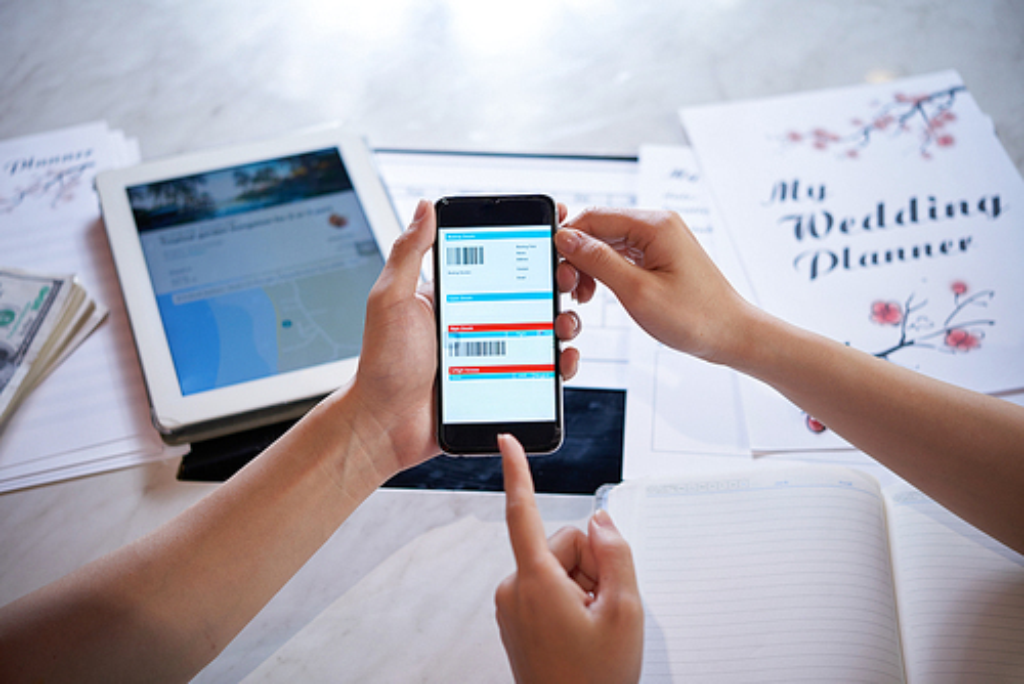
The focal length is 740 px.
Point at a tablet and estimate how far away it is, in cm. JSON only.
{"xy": [248, 277], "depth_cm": 47.7}
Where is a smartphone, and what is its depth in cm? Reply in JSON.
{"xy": [496, 324], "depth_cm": 42.4}
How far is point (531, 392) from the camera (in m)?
0.420
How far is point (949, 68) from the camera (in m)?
0.599
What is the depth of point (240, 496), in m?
0.393
